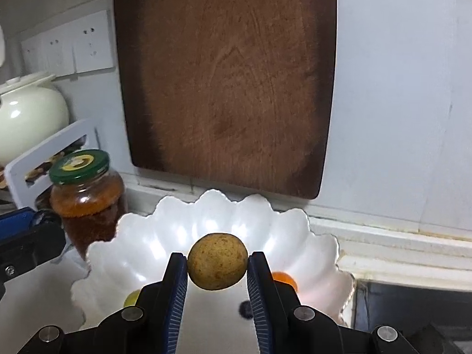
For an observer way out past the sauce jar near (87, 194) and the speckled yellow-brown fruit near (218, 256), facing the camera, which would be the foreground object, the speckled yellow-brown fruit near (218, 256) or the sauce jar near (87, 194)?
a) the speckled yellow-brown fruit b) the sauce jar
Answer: b) the sauce jar
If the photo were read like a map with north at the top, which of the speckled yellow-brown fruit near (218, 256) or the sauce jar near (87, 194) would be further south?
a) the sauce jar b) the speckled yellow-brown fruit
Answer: b) the speckled yellow-brown fruit
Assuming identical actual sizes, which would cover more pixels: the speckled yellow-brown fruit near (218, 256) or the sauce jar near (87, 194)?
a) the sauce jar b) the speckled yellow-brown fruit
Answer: b) the speckled yellow-brown fruit
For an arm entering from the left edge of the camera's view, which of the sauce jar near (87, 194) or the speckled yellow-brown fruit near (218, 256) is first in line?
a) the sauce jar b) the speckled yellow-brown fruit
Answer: a) the sauce jar
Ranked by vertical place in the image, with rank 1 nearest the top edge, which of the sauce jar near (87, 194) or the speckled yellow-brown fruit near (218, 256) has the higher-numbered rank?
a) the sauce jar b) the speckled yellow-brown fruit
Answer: b) the speckled yellow-brown fruit
